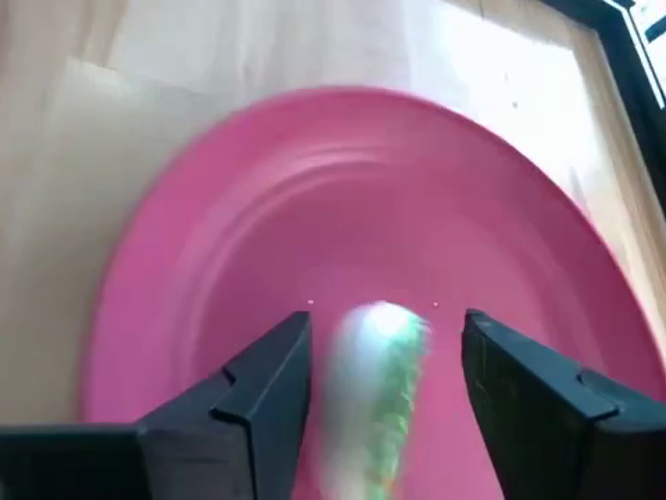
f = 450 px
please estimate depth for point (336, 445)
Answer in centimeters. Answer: 11 centimeters
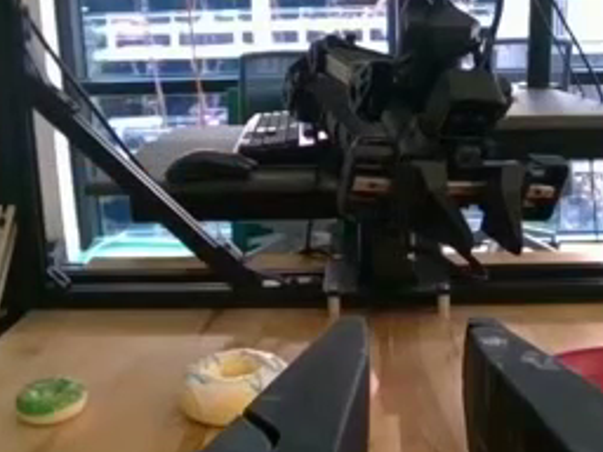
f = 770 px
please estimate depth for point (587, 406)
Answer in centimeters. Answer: 7 centimeters
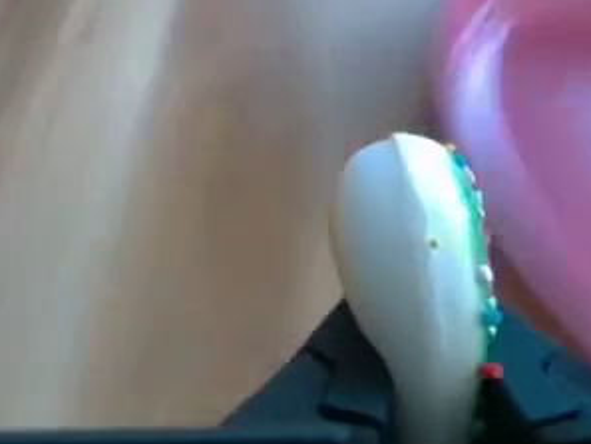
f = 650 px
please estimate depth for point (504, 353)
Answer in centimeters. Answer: 7 centimeters
